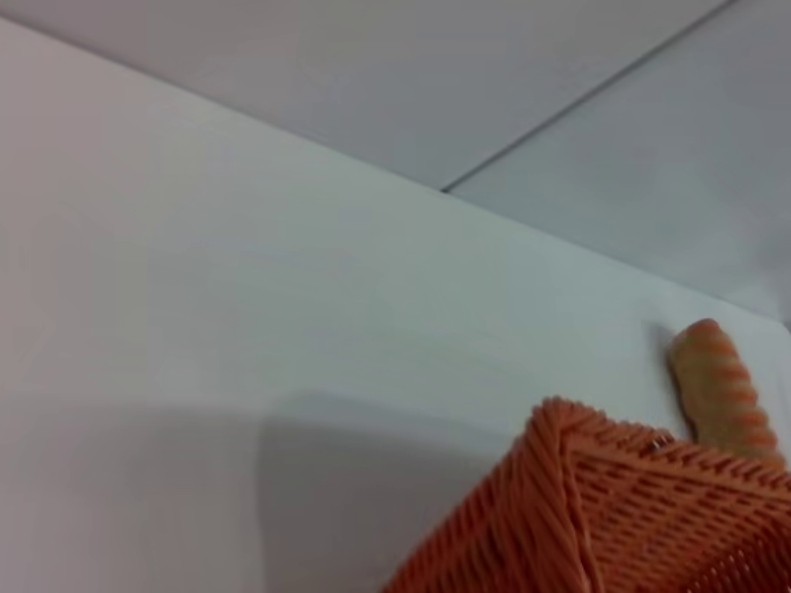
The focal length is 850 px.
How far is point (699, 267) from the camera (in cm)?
66.0
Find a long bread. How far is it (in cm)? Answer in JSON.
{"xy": [724, 390], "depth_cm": 55.2}
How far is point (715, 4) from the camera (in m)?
0.36
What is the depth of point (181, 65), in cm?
31.6
